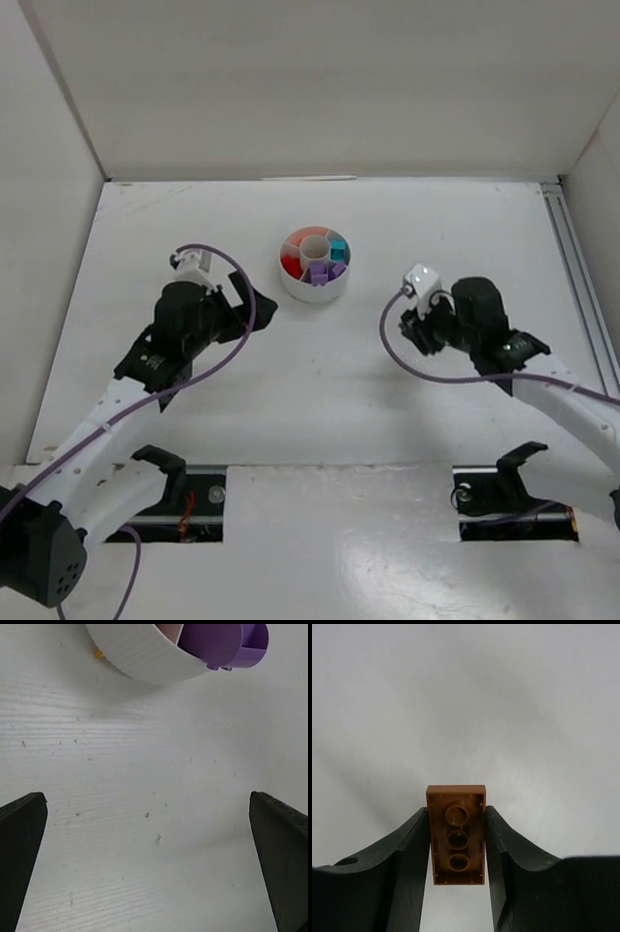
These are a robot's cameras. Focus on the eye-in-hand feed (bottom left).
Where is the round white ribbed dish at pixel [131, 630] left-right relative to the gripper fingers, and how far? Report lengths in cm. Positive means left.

1.4

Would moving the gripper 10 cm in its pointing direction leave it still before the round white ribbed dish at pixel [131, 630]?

Yes.

